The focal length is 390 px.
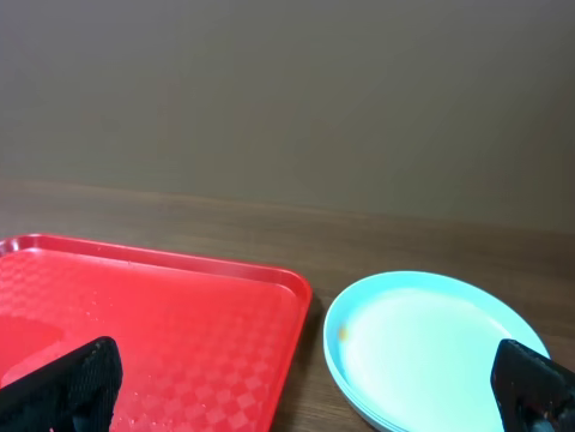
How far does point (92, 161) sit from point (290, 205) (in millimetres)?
363

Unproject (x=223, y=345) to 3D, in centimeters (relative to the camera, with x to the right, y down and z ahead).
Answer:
(-5.8, 11.8, 35.9)

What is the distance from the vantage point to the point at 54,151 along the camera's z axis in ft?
2.342

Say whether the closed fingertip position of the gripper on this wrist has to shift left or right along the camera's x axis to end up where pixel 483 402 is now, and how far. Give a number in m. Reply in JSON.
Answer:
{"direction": "right", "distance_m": 0.150}

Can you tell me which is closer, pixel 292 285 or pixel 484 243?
pixel 292 285

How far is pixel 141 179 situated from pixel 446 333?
54.9 centimetres

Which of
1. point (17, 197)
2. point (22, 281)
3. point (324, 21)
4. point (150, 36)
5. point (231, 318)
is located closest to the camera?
point (231, 318)

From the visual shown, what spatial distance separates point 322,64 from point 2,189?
23.55 inches

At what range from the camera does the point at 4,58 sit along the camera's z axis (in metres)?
0.659

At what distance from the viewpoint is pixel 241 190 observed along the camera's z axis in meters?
0.648

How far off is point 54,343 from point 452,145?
521 millimetres

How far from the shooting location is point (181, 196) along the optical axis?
2.239 ft

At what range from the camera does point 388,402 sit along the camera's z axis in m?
0.299

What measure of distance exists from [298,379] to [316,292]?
12.3 centimetres

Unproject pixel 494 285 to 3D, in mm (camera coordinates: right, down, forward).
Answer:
(244, 81, 445)

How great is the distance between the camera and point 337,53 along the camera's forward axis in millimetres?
522

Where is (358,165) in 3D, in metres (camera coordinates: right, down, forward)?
(0.107, -0.076, 0.578)

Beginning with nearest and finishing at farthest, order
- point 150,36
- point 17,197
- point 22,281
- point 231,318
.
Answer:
point 231,318
point 22,281
point 150,36
point 17,197

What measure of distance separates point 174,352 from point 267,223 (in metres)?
0.270

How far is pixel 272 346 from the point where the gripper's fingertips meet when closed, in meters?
0.276

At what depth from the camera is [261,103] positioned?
1.897 ft

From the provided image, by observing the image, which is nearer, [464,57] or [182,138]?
[464,57]

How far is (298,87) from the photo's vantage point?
554 millimetres

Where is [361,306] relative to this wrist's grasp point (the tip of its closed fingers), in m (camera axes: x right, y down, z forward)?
(0.069, 0.055, 0.289)

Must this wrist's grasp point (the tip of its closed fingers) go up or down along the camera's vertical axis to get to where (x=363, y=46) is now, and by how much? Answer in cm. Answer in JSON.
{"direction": "up", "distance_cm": 26.0}

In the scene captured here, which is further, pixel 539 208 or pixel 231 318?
pixel 539 208

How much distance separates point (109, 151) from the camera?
2.241 feet
